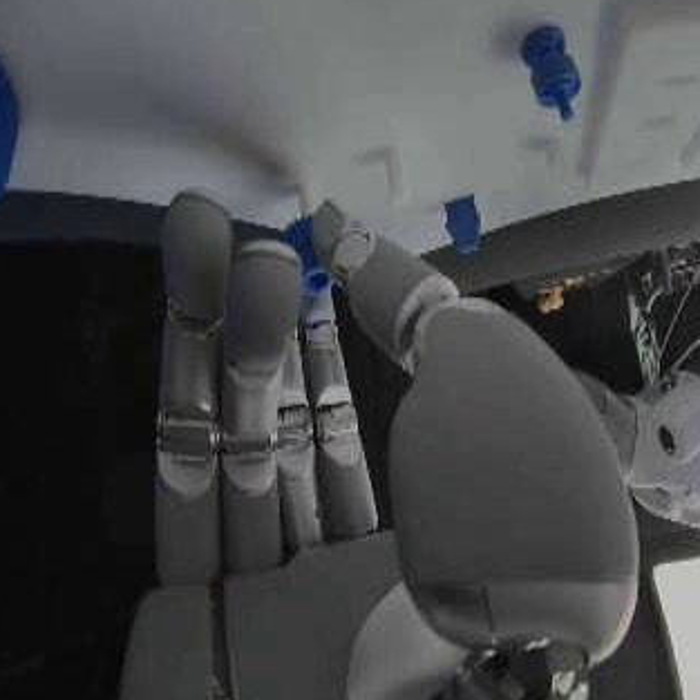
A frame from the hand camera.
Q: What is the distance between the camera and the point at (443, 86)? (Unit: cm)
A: 8 centimeters.
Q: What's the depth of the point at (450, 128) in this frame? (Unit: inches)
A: Depth: 4 inches.
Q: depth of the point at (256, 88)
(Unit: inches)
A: About 3 inches.
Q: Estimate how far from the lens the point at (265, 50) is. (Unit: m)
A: 0.06 meters from the camera.
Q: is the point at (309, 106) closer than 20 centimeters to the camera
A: Yes.
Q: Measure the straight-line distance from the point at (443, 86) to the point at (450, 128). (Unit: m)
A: Somewhere around 0.02 meters.
